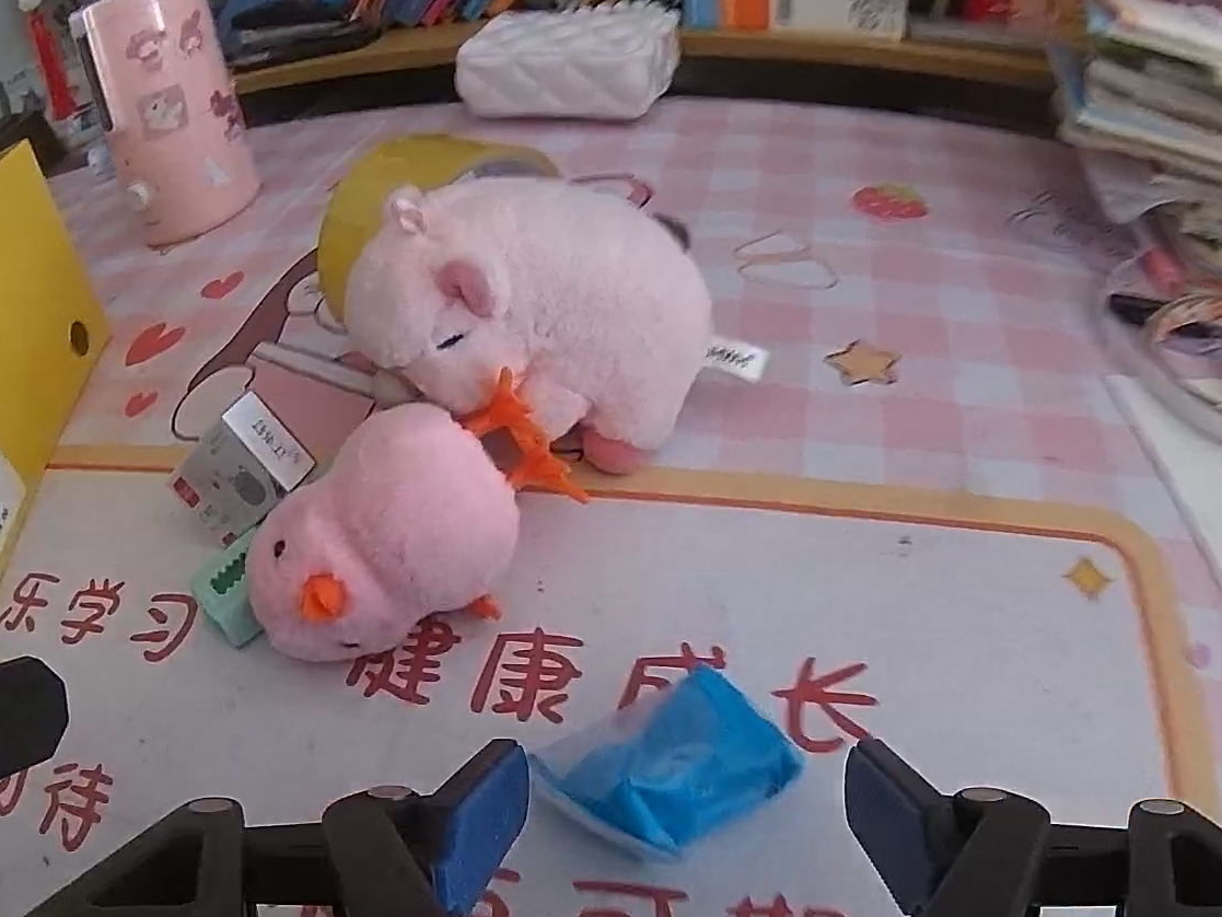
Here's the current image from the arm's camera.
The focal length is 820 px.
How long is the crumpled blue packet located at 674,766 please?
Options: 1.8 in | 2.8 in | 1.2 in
1.8 in
